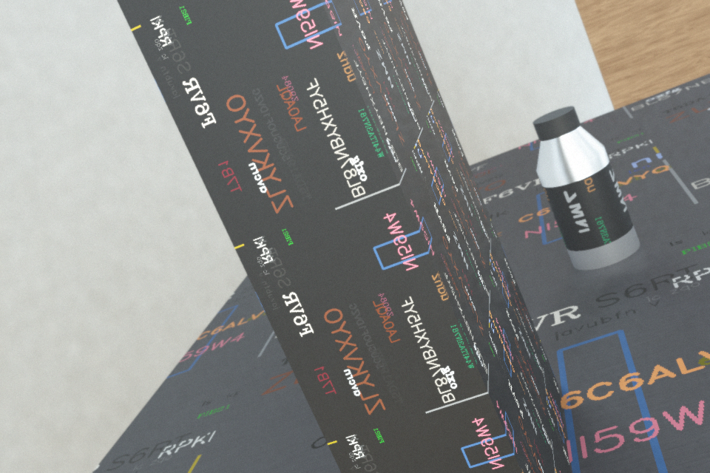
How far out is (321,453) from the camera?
0.551 meters

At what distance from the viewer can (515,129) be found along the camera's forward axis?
474.1cm

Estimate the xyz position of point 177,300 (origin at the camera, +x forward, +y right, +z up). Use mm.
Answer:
(3228, -617, -222)

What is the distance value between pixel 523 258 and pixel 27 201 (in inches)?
96.87

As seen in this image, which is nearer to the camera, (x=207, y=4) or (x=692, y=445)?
(x=207, y=4)

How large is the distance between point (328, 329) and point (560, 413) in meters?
0.215

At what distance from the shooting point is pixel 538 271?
27.20 inches

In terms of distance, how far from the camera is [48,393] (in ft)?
9.407

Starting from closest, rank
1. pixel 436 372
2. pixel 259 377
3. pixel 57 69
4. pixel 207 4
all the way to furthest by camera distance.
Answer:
pixel 207 4
pixel 436 372
pixel 259 377
pixel 57 69

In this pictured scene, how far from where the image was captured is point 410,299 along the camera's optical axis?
0.944 feet

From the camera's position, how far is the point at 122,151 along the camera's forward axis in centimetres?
315.7

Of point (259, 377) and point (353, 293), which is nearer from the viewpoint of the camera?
point (353, 293)

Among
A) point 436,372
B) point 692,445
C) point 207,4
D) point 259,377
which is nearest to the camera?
point 207,4

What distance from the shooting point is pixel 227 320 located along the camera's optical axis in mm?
936

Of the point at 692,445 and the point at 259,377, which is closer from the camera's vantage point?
the point at 692,445

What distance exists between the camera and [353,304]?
0.291 metres

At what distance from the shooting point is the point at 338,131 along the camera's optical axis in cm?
27.6

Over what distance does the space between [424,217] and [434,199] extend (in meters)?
0.034

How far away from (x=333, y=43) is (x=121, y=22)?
313.7cm

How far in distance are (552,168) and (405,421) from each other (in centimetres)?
37.0

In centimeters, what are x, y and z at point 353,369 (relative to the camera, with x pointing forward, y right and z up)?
(29.7, -0.1, -4.2)

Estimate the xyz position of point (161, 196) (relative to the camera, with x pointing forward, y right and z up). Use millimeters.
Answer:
(3241, -674, 140)

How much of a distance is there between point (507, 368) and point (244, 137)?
140 millimetres
